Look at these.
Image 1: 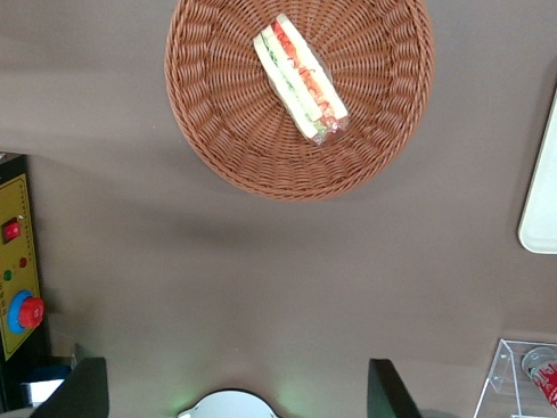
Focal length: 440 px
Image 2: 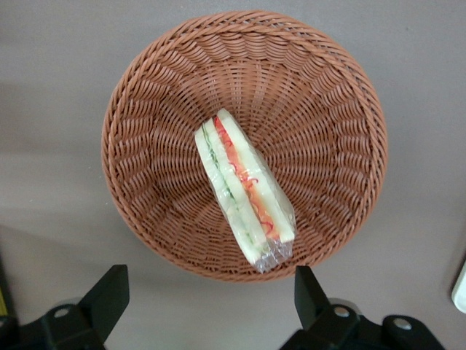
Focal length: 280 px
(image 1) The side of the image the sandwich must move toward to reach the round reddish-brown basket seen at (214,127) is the left.
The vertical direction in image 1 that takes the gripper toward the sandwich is up.
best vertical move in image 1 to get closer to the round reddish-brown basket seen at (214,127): up
